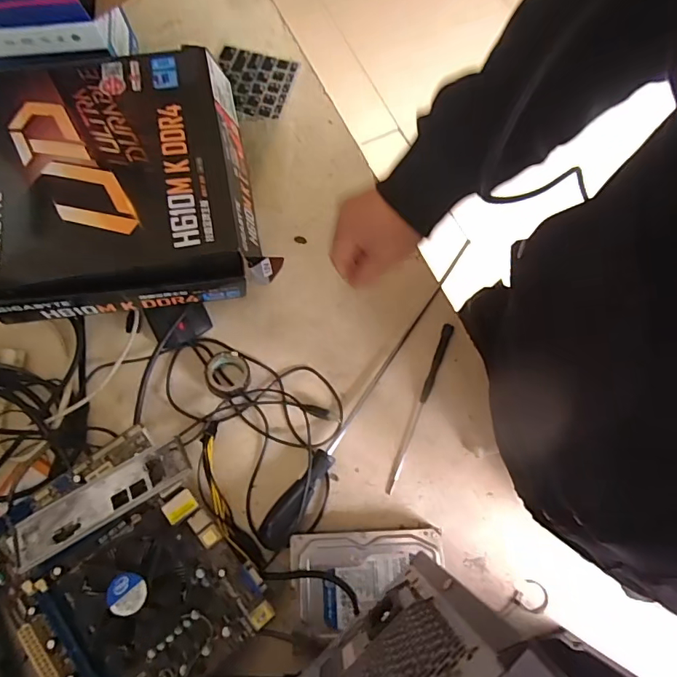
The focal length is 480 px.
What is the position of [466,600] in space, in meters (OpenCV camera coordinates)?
(0.054, 0.110, 0.203)

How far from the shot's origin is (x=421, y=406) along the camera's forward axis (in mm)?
512

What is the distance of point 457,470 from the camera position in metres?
0.50

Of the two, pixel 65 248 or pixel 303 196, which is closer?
pixel 65 248

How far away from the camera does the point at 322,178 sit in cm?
57.5

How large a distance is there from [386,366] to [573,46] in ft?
1.04

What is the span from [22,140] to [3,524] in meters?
0.34

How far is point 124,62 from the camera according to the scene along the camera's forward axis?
1.575 ft

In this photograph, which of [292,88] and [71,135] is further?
[292,88]

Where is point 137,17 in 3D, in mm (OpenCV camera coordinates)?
(-244, -391, 579)

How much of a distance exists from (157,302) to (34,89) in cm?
23.0

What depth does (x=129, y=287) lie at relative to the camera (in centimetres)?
43.0

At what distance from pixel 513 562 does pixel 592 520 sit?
0.749 ft

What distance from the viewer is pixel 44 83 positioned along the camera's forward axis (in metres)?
0.45

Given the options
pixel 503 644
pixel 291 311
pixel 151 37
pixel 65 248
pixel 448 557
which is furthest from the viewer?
pixel 151 37

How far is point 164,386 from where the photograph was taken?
50.0 cm

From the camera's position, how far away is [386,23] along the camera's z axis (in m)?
1.56

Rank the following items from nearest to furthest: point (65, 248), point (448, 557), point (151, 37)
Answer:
point (65, 248) < point (448, 557) < point (151, 37)

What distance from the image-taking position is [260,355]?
1.687 feet

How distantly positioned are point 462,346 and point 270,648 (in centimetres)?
34.6

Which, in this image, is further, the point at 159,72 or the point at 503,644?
the point at 159,72

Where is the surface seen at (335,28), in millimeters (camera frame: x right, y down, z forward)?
(-9, -1005, 1554)

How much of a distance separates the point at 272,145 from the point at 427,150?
0.817ft
